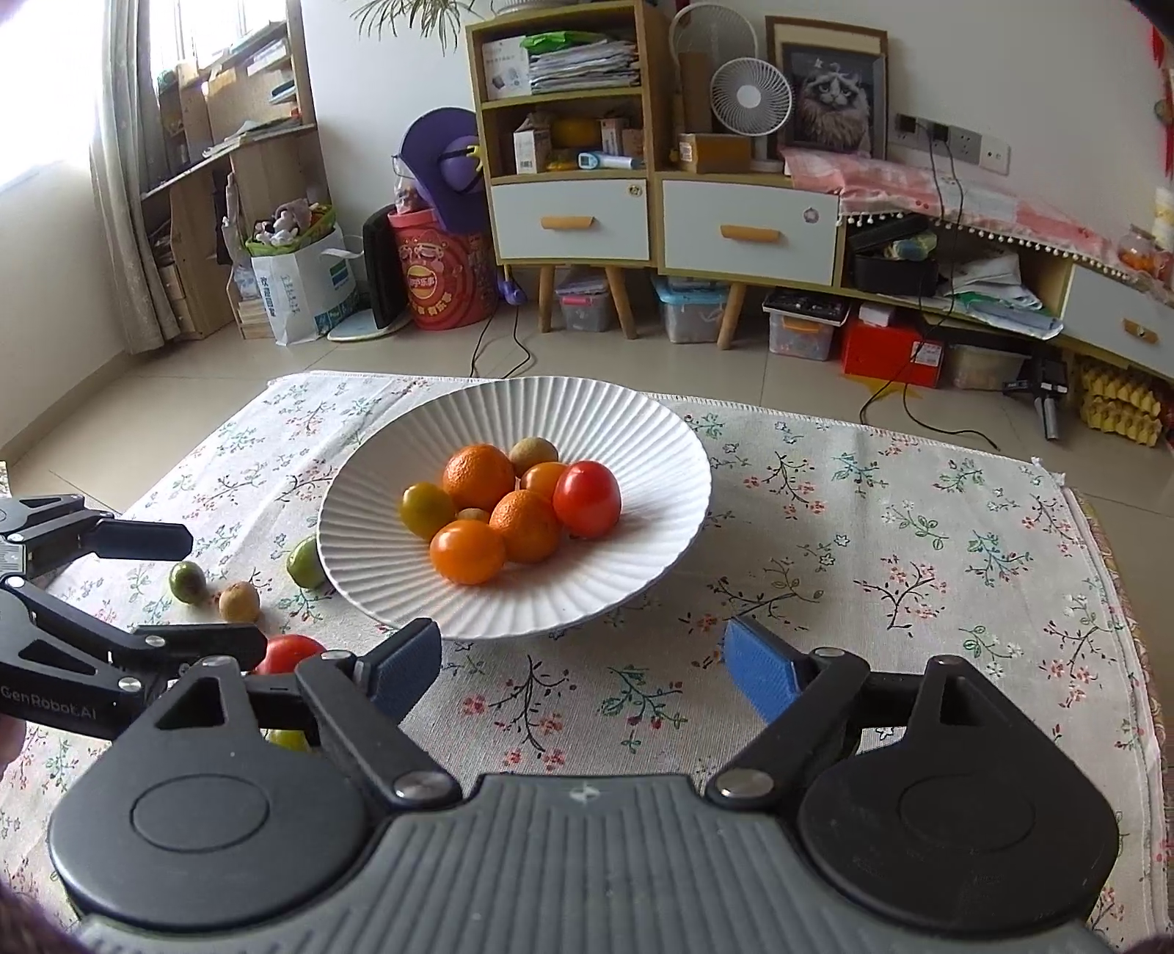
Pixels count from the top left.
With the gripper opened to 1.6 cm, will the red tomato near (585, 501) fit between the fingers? Nope.
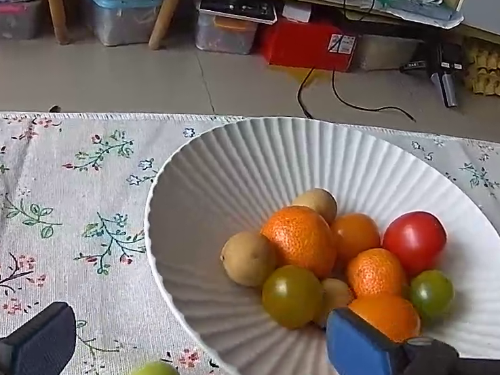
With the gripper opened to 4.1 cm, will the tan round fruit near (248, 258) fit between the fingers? Yep.
